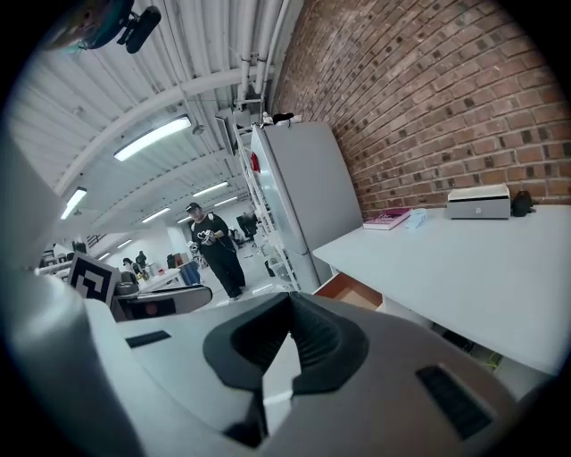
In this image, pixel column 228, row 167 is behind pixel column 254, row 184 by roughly two hundred twenty-three centimetres.
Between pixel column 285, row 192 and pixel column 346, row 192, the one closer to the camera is pixel column 285, row 192.
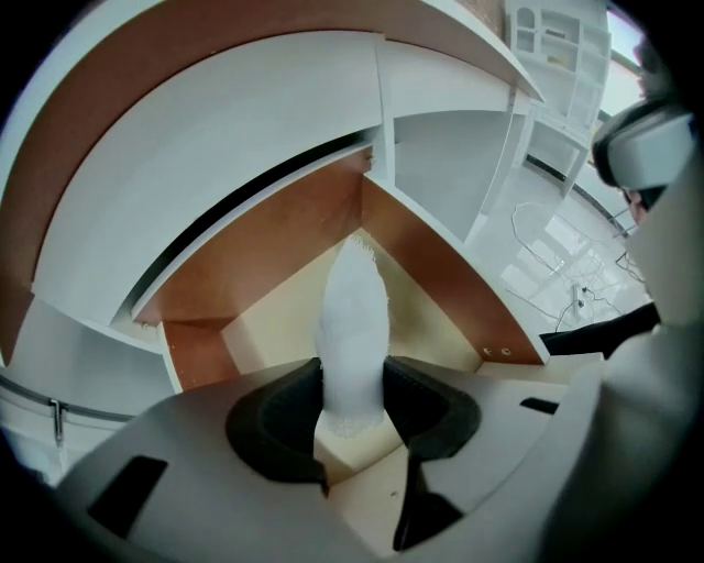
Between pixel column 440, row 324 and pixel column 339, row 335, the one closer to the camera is pixel column 339, row 335.
